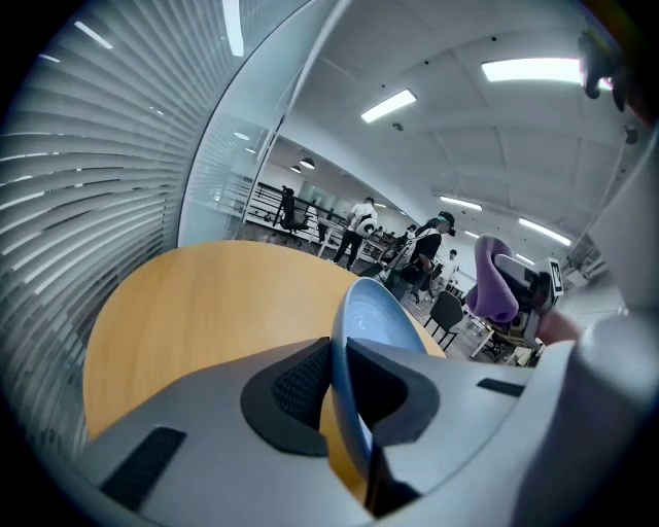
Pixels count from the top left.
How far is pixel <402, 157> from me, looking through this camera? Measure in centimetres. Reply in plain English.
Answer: Relative to the camera, pixel <402, 157> sits at a depth of 379.1 cm.
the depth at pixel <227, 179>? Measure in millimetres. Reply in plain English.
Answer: Seen from the camera, pixel <227, 179> lies at a depth of 817 mm.
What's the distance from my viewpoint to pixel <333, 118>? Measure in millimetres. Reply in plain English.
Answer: The estimated depth of pixel <333, 118> from the camera is 2843 mm.
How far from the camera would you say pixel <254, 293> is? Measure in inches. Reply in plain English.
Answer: Pixel <254, 293> lies at roughly 14.8 in from the camera.
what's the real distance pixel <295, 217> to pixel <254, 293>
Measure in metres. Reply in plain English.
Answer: Straight-line distance, pixel <295, 217> to pixel <254, 293>: 2.866 m.
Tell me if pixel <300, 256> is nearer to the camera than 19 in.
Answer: no
